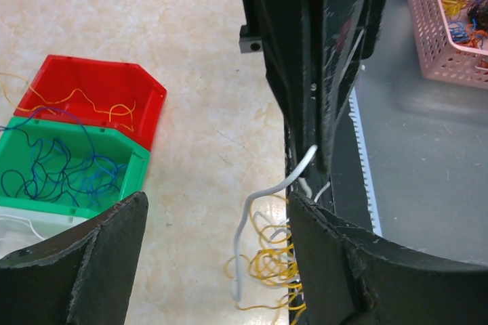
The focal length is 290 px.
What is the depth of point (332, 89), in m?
0.121
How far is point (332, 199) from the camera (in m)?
0.434
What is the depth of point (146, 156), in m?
0.417
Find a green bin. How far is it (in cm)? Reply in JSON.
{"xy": [128, 157], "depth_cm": 41.4}
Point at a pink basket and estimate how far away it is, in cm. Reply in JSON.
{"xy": [460, 47], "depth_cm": 48.0}
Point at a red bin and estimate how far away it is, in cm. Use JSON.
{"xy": [148, 91], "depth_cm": 46.9}
